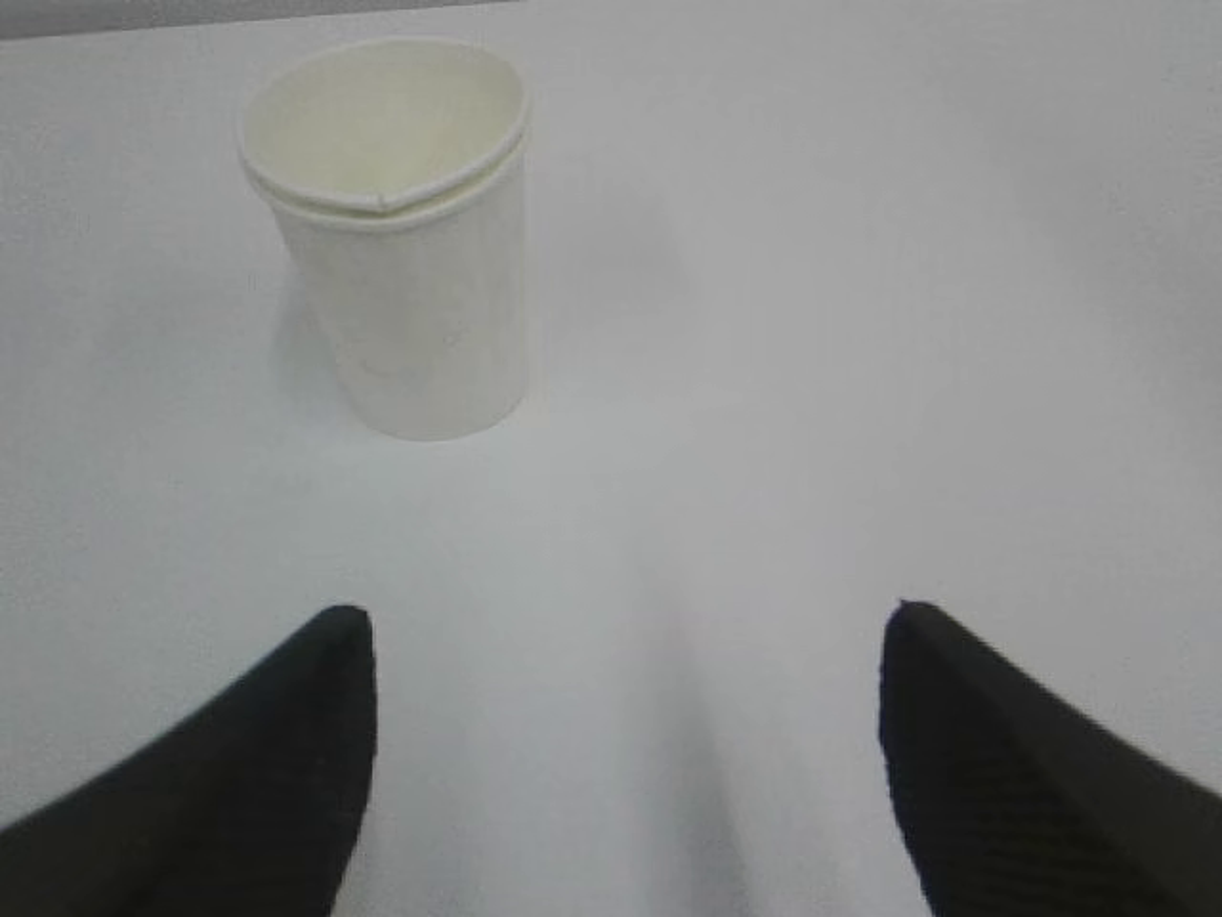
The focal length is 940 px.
Distance, the small white paper cup seen at (x=398, y=237) to the white table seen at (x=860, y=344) in mm? Answer in JSON. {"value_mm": 153}
